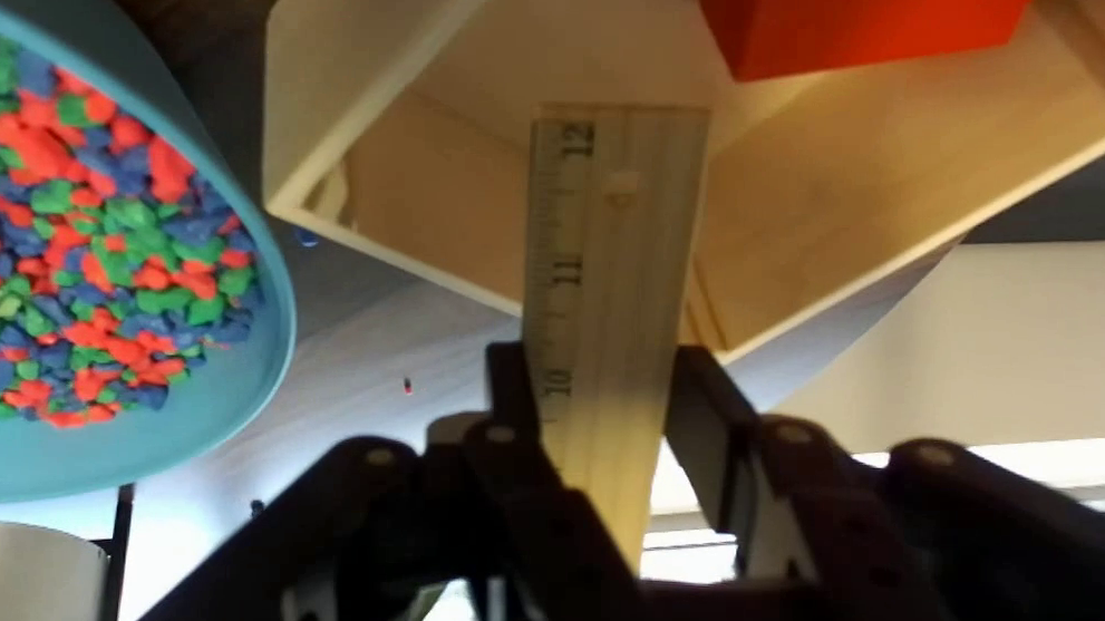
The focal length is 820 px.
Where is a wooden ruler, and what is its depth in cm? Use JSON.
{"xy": [616, 153], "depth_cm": 13.6}
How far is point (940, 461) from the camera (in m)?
0.117
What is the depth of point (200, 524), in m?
0.437
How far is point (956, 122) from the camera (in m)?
0.190
